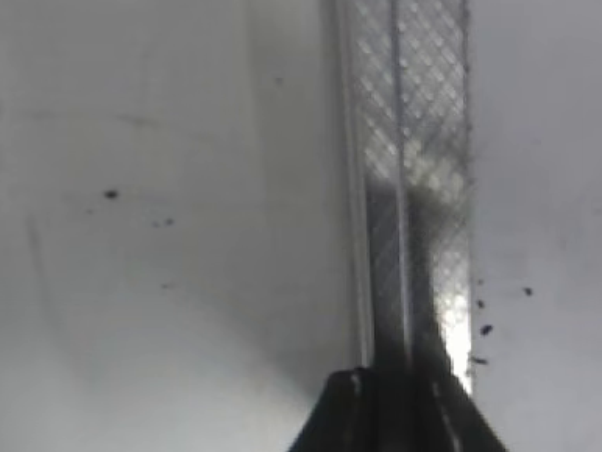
(1) More than 0.058 meters between the camera and the spot at pixel x=205, y=72? Write 1 for yes and 0 for no.
Solution: 1
(2) Guess how far the spot at pixel x=301, y=331 is from the lens.
Solution: About 0.124 meters from the camera.
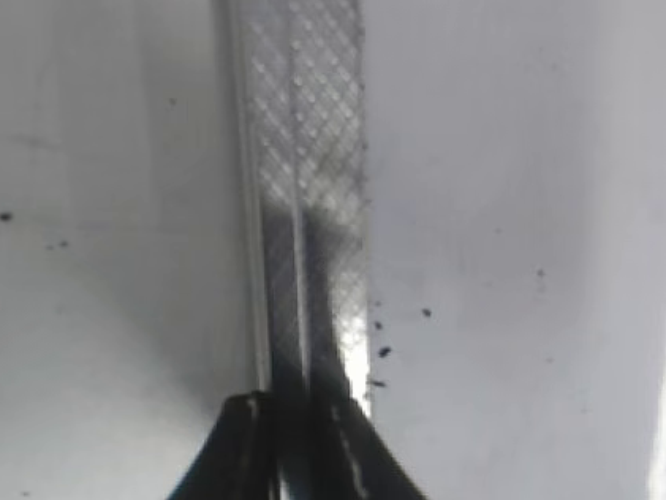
(3) More than 0.06 meters between the camera and the spot at pixel x=18, y=73? Write 1 for yes and 0 for no.
Solution: 1
(4) Guess how far the spot at pixel x=263, y=121 is from the lens.
Solution: About 0.109 meters from the camera.
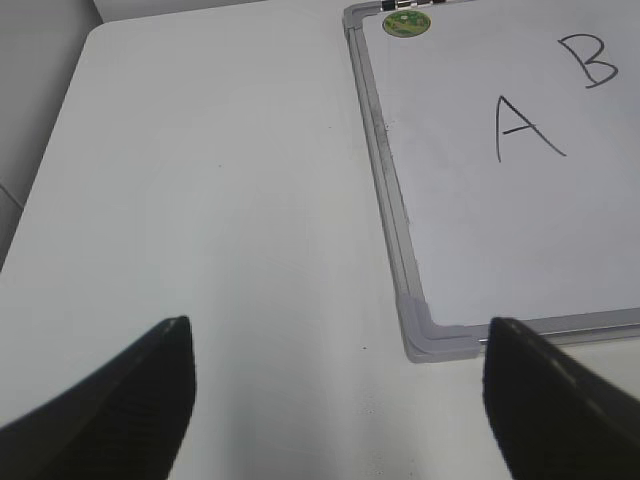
(5) More than 1 meter between the camera and the spot at pixel x=65, y=237? Write 1 for yes and 0 for no.
Solution: 0
(6) Guess how far the spot at pixel x=239, y=287 is from the lens.
Solution: About 0.397 meters from the camera.
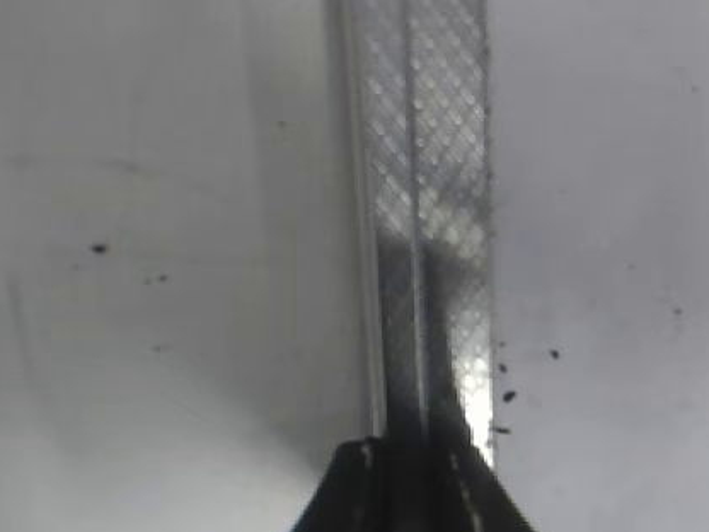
(7) More than 0.28 meters between the camera and the spot at pixel x=428, y=234? Write 1 for yes and 0 for no.
Solution: 0
(8) Guess how far the spot at pixel x=29, y=282 is from the lens.
Solution: About 0.115 meters from the camera.
